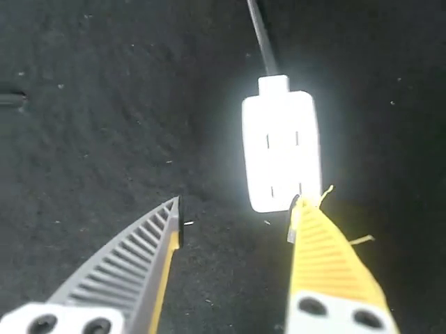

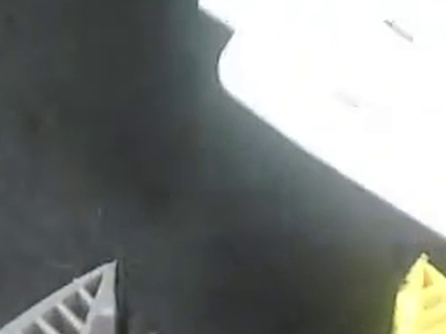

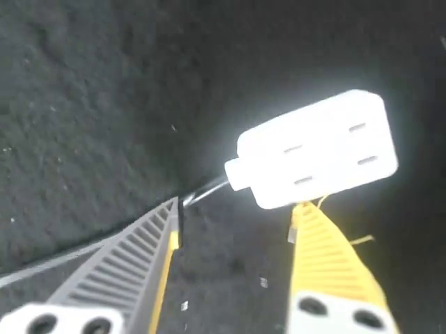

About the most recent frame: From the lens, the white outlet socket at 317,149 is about 109 mm away.
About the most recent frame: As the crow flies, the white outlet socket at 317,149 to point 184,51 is 64 mm.
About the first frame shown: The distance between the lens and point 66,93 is 149 mm.
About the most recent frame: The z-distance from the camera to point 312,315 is 71 mm.
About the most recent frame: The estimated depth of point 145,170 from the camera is 137 mm.
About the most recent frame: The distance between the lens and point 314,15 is 119 mm.
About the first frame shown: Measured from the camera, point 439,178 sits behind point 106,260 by 66 mm.
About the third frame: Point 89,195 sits 141 mm from the camera.
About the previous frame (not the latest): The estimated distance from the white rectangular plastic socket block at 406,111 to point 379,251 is 26 mm.
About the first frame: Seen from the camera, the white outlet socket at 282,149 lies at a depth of 138 mm.
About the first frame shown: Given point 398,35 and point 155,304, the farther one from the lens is point 398,35.
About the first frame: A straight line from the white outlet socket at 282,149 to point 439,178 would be 84 mm long.
